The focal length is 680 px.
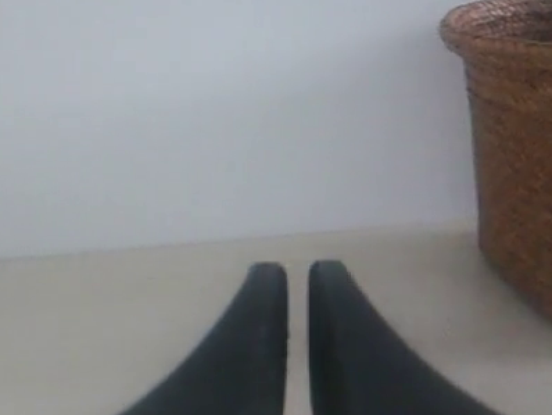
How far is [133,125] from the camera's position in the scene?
639 millimetres

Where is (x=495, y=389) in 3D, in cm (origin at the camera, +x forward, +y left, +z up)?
(46.9, -14.8, -12.2)

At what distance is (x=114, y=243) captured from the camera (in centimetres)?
69.1

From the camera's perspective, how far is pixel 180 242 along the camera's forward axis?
693mm

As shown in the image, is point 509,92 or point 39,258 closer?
point 509,92

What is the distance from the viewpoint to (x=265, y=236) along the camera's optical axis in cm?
69.5

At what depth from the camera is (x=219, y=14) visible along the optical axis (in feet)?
1.963

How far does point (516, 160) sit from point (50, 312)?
400mm

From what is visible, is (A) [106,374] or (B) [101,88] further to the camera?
(B) [101,88]

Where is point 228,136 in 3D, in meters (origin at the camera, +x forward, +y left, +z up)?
(0.647, 0.046, 0.067)

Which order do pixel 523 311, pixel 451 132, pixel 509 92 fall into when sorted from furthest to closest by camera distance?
pixel 451 132, pixel 523 311, pixel 509 92

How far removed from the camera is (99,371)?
0.520 metres

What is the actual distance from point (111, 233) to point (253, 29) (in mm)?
247

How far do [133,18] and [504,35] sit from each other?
33.1cm

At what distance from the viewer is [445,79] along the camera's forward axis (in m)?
0.632

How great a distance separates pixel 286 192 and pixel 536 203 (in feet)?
0.841

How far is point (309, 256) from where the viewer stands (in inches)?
25.79

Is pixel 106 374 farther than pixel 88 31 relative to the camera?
No

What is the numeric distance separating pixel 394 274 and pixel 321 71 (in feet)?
0.644

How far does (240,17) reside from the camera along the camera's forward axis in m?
0.600

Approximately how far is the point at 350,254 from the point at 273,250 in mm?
75

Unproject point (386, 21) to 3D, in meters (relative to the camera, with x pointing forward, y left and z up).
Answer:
(0.607, -0.100, 0.169)

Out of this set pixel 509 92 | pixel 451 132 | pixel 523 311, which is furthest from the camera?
pixel 451 132
